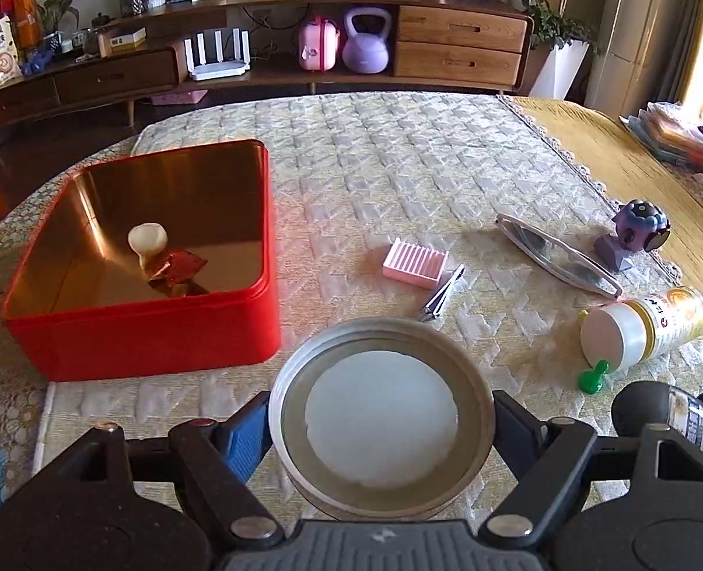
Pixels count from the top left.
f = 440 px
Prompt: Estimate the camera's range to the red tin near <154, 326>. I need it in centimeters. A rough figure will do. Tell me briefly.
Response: Looks like 22 centimeters.

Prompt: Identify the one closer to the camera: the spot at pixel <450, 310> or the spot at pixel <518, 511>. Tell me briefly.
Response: The spot at pixel <518, 511> is closest.

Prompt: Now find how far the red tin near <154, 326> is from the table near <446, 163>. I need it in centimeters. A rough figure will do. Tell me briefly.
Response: Looks like 34 centimeters.

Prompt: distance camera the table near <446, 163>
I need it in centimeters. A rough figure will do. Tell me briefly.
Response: 44 centimeters or so.

